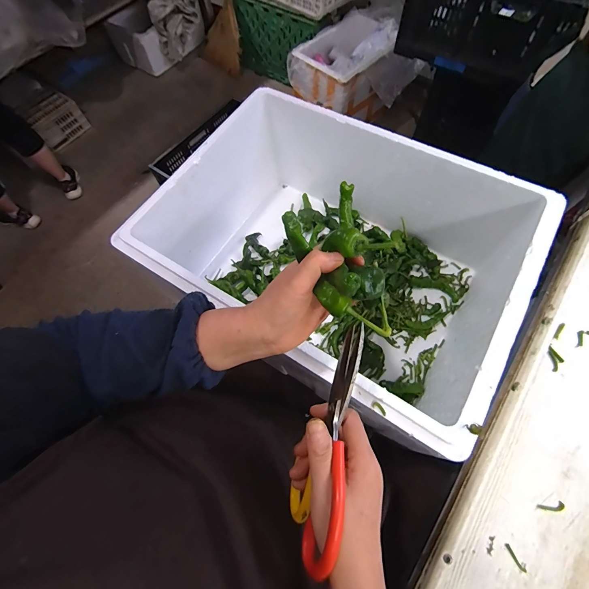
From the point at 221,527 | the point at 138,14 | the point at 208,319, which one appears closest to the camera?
the point at 221,527

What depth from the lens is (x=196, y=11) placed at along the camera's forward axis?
1937 millimetres

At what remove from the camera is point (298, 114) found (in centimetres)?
63.0

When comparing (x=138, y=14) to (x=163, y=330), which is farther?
(x=138, y=14)

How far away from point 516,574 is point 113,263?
5.624ft

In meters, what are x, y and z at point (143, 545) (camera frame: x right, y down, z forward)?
(-0.091, 0.151, 0.188)

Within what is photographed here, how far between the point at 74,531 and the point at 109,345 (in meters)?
0.17

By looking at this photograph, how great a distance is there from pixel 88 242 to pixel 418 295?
1.54m

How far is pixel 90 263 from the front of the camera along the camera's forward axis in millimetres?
1525

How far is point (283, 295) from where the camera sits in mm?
283

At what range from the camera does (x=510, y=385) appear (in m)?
0.45

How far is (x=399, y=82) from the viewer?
149.2cm

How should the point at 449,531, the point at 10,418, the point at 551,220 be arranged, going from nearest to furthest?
the point at 10,418 → the point at 449,531 → the point at 551,220

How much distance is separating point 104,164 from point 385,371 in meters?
1.89

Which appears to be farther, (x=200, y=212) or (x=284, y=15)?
(x=284, y=15)

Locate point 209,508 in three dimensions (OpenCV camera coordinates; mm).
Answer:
(-68, 171, 248)

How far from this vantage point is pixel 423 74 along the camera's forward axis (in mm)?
1559

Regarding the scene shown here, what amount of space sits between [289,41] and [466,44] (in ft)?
3.92

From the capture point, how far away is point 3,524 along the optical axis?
0.517 ft

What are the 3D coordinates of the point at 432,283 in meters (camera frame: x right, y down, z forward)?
(0.304, -0.025, 0.685)

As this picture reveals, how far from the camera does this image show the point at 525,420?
439 millimetres

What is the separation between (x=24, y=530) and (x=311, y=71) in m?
1.76

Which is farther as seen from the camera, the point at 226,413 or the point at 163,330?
the point at 226,413
